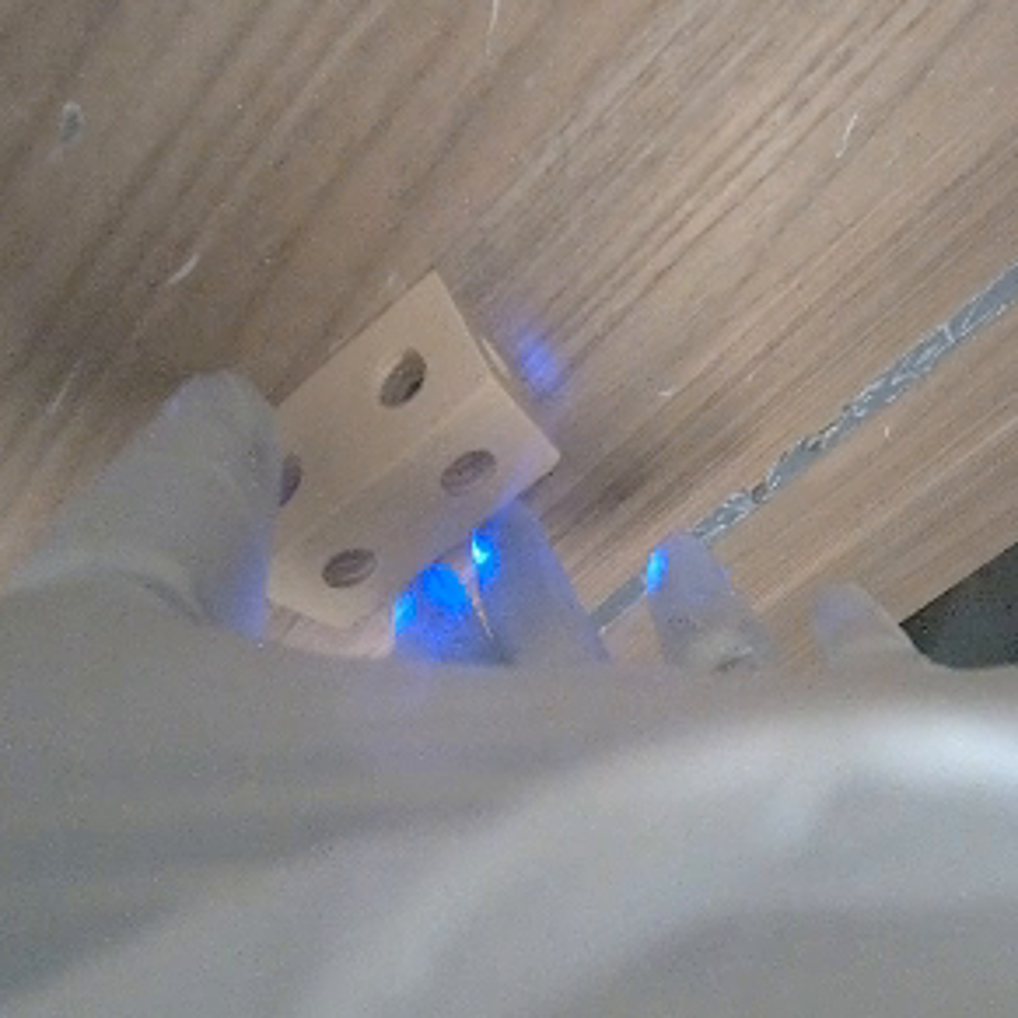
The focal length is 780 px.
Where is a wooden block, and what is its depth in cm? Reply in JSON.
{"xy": [411, 435], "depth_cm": 13.7}
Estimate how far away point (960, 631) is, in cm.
47.3
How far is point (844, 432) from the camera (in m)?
0.263
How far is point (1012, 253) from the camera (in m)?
0.226
